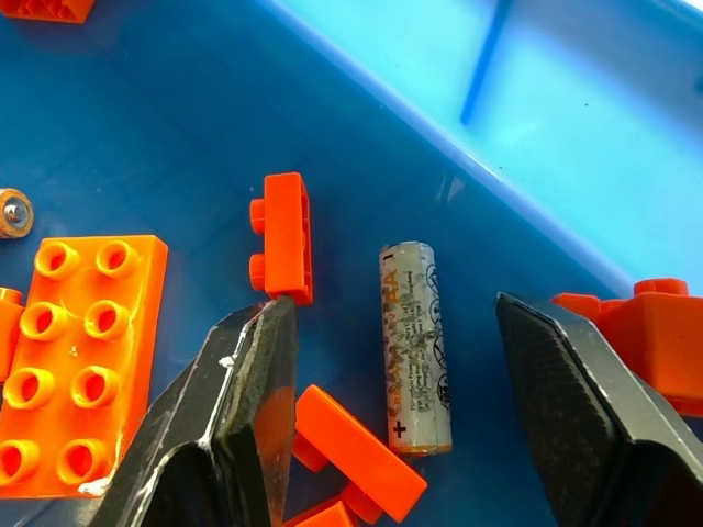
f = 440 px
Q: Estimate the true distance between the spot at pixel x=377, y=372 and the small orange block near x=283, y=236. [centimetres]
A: about 4.0 centimetres
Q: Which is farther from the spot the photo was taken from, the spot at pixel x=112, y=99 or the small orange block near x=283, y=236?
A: the spot at pixel x=112, y=99
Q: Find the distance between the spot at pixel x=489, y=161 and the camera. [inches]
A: about 4.7 inches
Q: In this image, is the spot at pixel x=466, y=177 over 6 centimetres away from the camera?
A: yes
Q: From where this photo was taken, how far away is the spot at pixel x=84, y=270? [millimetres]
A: about 107 millimetres
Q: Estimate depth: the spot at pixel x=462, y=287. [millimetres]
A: about 112 millimetres
